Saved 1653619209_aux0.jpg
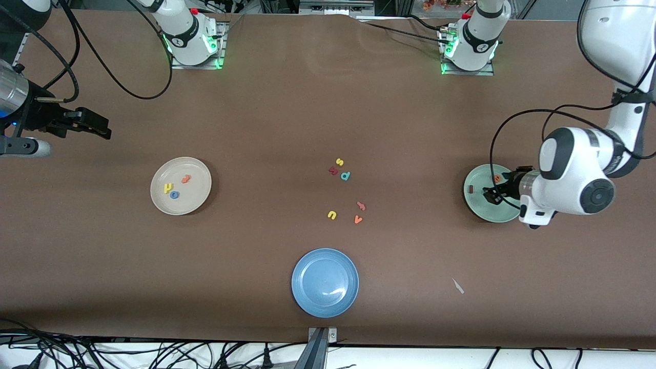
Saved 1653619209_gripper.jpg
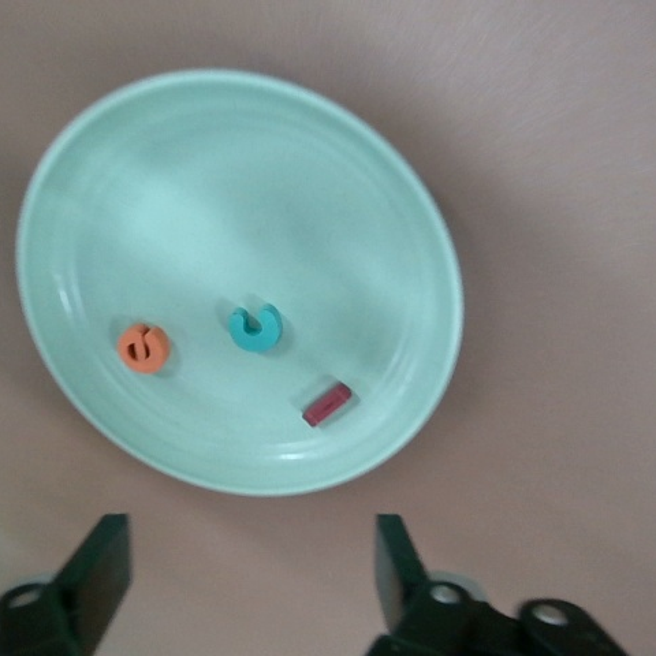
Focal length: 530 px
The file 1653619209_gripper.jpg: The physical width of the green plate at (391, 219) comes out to 194 millimetres.
